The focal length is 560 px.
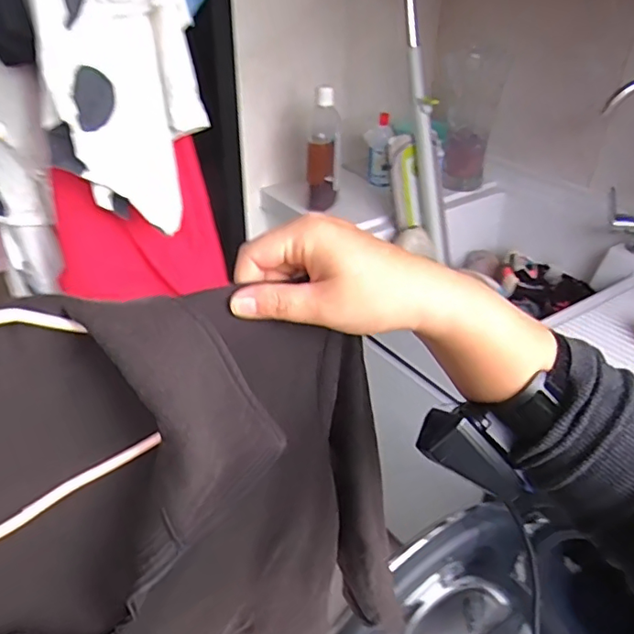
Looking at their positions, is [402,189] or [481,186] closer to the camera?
[402,189]

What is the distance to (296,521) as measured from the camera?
0.47 metres

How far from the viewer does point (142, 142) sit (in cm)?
68.8

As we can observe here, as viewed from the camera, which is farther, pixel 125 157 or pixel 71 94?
pixel 125 157

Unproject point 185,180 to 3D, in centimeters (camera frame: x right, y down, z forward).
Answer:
(-18.8, -19.5, 80.8)

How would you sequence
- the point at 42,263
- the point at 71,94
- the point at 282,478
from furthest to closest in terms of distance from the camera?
the point at 42,263 → the point at 71,94 → the point at 282,478

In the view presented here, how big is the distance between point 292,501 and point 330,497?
3.5 cm

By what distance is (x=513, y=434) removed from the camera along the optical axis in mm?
340

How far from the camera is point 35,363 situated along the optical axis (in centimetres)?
26.9

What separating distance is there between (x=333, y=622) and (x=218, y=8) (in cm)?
121.6

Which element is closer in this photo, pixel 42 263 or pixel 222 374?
pixel 222 374

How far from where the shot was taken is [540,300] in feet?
4.19

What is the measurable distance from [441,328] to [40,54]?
481 mm

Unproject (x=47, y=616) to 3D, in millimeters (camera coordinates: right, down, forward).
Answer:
(-172, 191, 359)

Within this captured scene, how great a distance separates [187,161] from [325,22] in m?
0.74

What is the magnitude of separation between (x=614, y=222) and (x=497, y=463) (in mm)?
1046

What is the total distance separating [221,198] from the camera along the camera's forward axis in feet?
4.73

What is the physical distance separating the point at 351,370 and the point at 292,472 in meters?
0.10

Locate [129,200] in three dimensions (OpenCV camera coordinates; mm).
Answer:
(-235, -146, 705)

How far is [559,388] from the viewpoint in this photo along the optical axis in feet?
1.07

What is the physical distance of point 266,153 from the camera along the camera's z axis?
142.5cm

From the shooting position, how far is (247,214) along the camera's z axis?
4.884 feet

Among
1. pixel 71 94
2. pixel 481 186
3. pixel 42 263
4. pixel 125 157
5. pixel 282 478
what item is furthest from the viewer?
pixel 481 186
